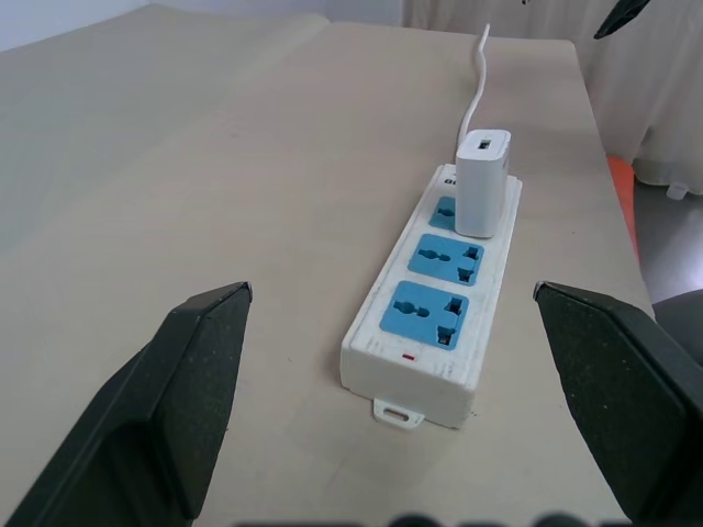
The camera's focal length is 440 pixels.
Judging by eye, the surface at (402, 287) is 0.202 meters from the camera.
Judging by eye, the surface at (669, 459) is 0.061 meters from the camera.
The surface at (411, 102) appears at a camera distance of 0.442 meters.
The camera sees the surface at (452, 223) at a depth of 0.241 meters.
The actual distance between the surface at (452, 223) and the surface at (411, 102) is close to 0.248 meters.
Taking depth into account, the surface at (397, 316) and the surface at (402, 287) are 0.019 meters apart.
From the viewpoint of this photo, the surface at (397, 316) is 0.188 meters away.
In the real scene, the surface at (498, 132) and the surface at (293, 379) are separated by 0.161 meters, point to point.
